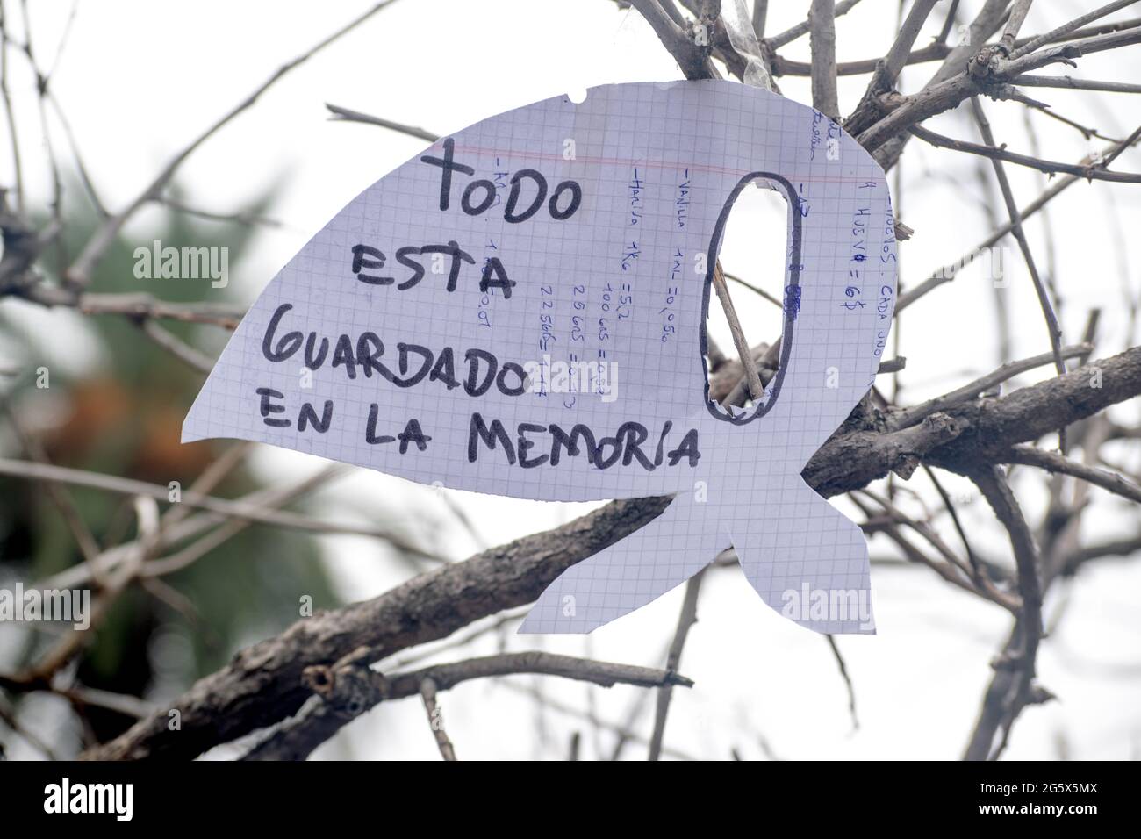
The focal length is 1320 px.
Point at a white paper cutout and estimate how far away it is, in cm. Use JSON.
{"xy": [588, 315], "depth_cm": 50.2}
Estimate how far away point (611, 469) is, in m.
0.505
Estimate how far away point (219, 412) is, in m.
0.493
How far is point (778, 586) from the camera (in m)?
0.492
